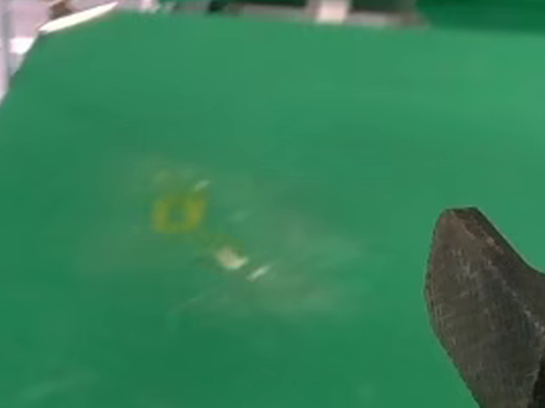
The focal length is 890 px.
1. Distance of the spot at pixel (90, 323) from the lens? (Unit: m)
0.495 m
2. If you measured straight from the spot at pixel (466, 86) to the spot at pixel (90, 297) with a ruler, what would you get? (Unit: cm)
37.2 cm
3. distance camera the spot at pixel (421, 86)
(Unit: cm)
73.4 cm
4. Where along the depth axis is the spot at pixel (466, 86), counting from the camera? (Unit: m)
0.740 m
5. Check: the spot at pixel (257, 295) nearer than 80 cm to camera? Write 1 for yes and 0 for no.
1
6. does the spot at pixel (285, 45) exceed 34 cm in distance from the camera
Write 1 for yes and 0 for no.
1
